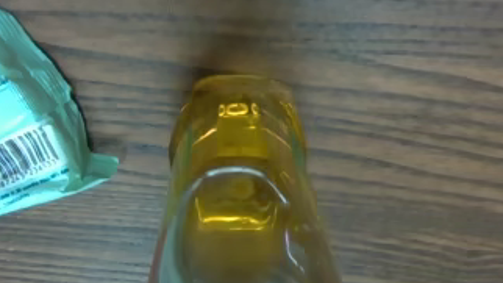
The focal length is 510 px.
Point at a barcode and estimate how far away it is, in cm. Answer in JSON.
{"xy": [22, 155], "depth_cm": 16.3}
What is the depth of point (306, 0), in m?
0.169
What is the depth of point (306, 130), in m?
0.184
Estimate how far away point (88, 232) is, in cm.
19.7
